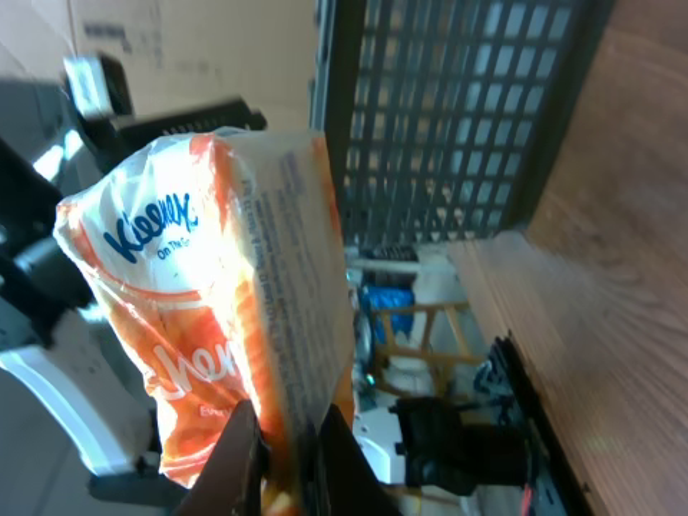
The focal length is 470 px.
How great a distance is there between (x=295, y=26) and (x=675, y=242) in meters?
0.618

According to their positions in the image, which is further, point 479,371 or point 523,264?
point 479,371

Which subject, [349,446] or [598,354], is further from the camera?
[598,354]

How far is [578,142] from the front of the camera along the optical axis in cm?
51.2

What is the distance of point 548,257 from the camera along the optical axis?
0.552 metres

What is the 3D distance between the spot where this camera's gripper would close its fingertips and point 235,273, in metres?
0.040

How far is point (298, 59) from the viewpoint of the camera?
0.774 metres

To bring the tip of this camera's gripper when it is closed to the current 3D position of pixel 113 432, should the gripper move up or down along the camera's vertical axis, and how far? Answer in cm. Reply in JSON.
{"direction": "down", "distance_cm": 13.4}

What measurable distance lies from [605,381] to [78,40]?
85.3cm

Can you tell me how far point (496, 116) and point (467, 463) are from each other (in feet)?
1.196

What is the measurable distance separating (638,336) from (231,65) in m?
0.681

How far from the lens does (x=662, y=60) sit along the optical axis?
1.334 feet

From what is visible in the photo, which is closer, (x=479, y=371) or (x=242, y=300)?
(x=242, y=300)

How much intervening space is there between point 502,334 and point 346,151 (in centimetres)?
33.7

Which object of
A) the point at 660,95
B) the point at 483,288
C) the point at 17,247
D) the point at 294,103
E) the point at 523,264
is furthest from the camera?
the point at 294,103

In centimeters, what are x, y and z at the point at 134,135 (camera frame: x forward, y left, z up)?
(27.1, 12.7, 7.4)

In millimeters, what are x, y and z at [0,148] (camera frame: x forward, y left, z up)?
(291, 231, 74)

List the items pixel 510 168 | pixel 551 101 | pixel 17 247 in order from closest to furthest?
pixel 17 247
pixel 551 101
pixel 510 168

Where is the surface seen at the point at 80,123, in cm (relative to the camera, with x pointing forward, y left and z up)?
(29.6, 17.7, 9.0)

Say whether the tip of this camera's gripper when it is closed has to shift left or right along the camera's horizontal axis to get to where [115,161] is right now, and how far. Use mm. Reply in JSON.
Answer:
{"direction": "left", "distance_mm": 136}

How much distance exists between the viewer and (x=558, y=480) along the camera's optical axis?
500 millimetres

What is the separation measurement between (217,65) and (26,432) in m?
3.545

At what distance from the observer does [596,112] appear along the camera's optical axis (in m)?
0.484

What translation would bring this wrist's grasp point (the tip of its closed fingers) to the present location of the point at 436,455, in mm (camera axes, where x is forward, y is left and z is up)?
(381, -100, -163)

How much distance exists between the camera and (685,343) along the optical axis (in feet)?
1.199

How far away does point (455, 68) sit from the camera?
0.468 meters

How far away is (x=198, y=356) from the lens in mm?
98
